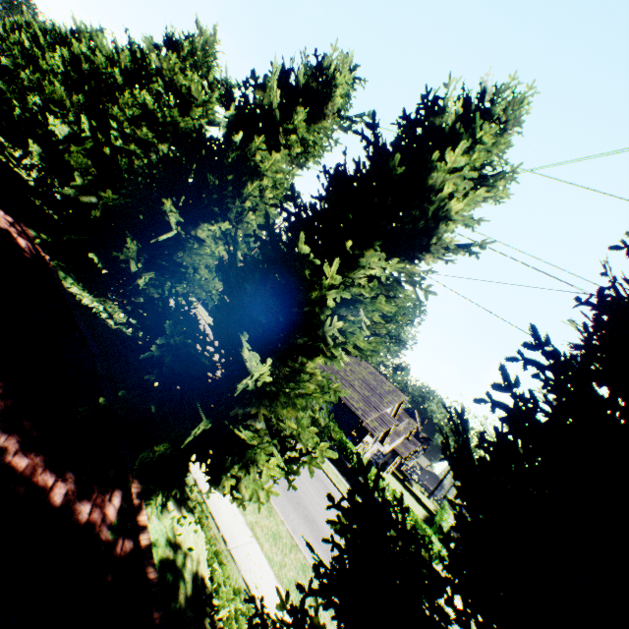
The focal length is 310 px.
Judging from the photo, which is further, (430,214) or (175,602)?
(430,214)

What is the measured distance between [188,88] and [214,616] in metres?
16.2

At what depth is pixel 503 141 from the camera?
6598 mm

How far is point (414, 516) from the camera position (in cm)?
1905

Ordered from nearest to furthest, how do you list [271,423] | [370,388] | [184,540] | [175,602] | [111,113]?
1. [175,602]
2. [184,540]
3. [271,423]
4. [111,113]
5. [370,388]

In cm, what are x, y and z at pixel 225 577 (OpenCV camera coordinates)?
(-164, 483, 578)

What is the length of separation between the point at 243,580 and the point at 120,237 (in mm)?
8493

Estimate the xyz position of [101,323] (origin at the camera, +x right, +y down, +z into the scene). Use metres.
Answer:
(-4.67, 0.21, 6.91)

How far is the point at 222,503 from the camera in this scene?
7.61m

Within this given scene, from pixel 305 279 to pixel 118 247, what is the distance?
5605 mm

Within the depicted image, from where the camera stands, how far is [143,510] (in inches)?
174

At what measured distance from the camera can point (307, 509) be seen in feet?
38.3

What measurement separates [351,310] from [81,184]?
7139 millimetres

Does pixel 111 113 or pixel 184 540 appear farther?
pixel 111 113

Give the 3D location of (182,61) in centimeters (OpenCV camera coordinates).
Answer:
(-668, -1278, 1588)

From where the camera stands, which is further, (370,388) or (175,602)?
(370,388)

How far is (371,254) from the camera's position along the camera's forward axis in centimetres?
577

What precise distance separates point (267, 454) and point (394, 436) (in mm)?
36454

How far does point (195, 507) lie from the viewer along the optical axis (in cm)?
573

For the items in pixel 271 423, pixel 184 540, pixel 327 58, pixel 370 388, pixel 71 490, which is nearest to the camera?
pixel 71 490

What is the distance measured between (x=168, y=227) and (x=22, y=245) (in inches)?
136

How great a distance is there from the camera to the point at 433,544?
61.3ft

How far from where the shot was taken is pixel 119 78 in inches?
723
